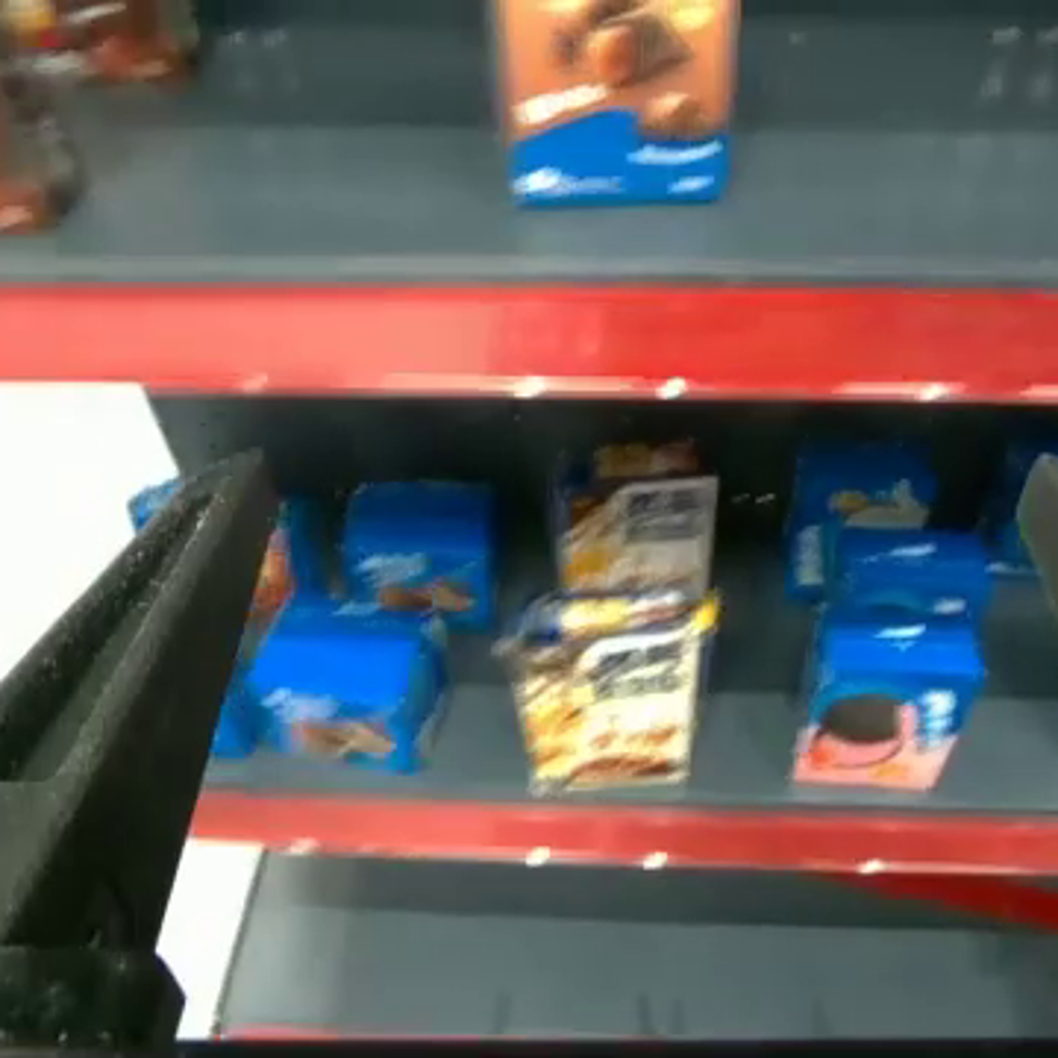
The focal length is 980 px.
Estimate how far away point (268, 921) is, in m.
0.980
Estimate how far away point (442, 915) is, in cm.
97.6
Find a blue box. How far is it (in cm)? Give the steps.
Position in the image: (862, 483)
Edge pixels: (789, 523), (924, 523)
Apparent size = 924 - 789 = 135 px
Actual size ≈ 9.3 cm
Depth = focal length · actual size / apparent size = 980 · 9.3 / 135 = 67.5 cm
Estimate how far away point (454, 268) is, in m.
0.350
